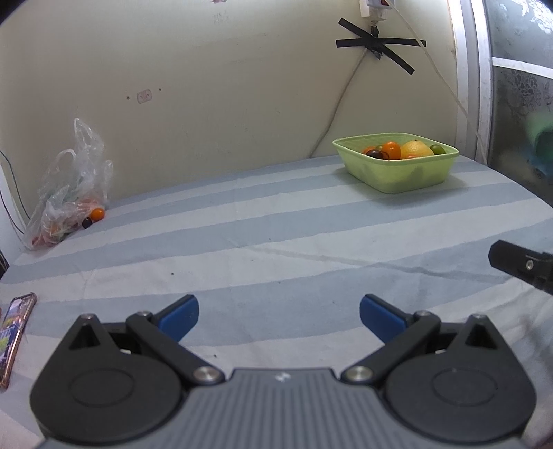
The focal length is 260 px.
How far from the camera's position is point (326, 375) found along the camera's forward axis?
0.06 meters

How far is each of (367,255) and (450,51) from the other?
0.64 m

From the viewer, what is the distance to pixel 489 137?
0.47 metres

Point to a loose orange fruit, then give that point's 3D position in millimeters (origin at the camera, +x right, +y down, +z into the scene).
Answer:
(98, 213), at (-397, -50, 451)

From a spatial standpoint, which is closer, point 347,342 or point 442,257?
point 347,342

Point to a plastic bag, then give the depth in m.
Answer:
(69, 193), 0.413 m

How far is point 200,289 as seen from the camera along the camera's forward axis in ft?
0.78

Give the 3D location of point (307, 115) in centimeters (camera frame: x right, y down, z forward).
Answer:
(5.5, -26.3, 51.2)

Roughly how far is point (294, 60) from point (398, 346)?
21.50 inches

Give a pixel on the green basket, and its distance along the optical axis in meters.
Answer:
(397, 172), 0.315 meters

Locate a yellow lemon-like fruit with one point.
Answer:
(416, 149)

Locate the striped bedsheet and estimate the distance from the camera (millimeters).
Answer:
(276, 221), 325 millimeters

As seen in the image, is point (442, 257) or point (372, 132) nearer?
point (442, 257)

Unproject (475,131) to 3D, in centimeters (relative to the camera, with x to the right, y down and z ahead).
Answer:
(51.7, -28.2, 50.0)

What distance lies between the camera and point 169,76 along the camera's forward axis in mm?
422

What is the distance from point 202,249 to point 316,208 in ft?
0.51

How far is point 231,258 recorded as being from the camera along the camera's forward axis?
27.3 centimetres

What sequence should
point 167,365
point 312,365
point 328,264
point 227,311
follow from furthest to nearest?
point 328,264, point 227,311, point 312,365, point 167,365

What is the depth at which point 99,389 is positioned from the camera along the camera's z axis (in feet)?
0.14

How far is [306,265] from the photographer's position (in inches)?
9.73

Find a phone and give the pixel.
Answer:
(15, 331)

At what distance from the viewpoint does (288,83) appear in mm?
468

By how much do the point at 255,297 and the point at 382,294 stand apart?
4.33 inches
